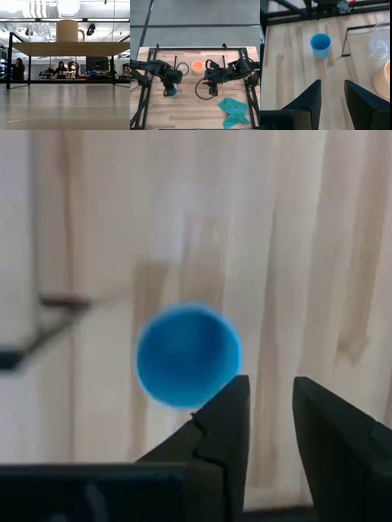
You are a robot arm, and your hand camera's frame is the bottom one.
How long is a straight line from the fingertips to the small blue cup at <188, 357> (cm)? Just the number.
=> 21.4
